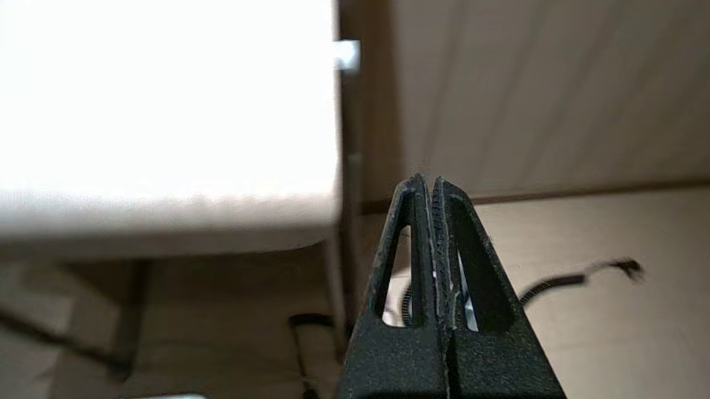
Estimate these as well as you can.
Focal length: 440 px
- What's the distance to the table at (154, 221) from the camera position? In inches, please. Roughly is fine. Just the number.
= 10
- Let me know the depth of pixel (694, 227). In inches, please. Roughly is fine. Just the number.
= 42
- depth of pixel (564, 232)
In inches, please. Roughly is fine. Just the number.
= 43
- What's the distance from my viewpoint to pixel (163, 218)? In inches, please. Roughly is fine. Just the number.
= 10
- depth of pixel (46, 3) relative to pixel (104, 153), how much more
In inches, please. Roughly is fine. Just the number.
= 3
- Compute the depth of pixel (246, 2) in camera coordinates. In inches, please. Roughly is fine. Just the number.
= 13
- Estimate the camera's range to pixel (614, 210). In inches, please. Roughly is fine. Just the number.
= 44
